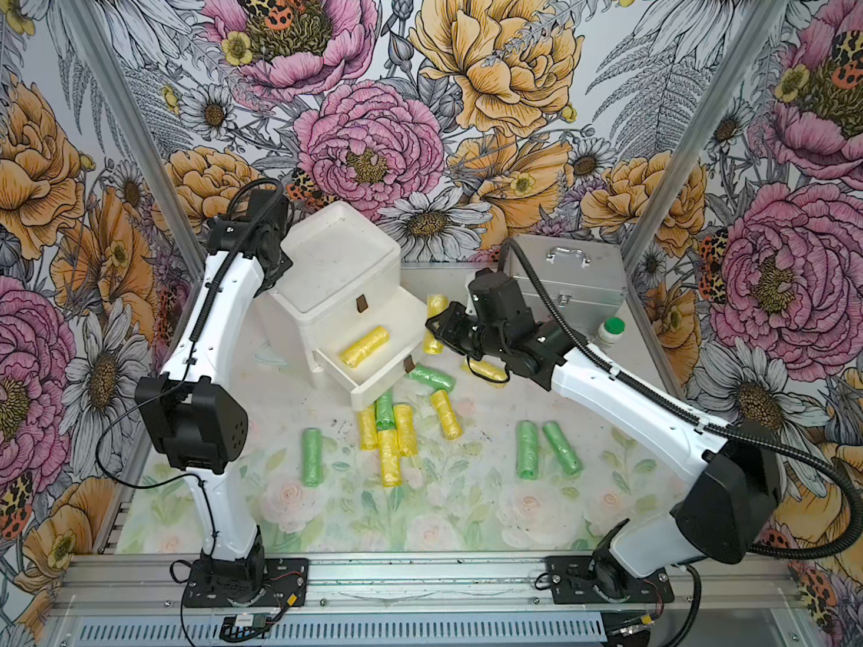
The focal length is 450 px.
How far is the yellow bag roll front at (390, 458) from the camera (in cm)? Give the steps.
Physical size: about 11.1 cm
Opposite edges: (389, 428), (392, 487)
Apparent size = sqrt((392 - 389)^2 + (487 - 428)^2) = 59 px
Distance = focal length * physical size / apparent size = 450 * 11.1 / 59 = 84.7 cm
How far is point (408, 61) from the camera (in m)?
0.875
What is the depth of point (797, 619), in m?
0.732
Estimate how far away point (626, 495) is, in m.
0.853
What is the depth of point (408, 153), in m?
1.020
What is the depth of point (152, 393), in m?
0.482
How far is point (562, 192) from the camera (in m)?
1.103
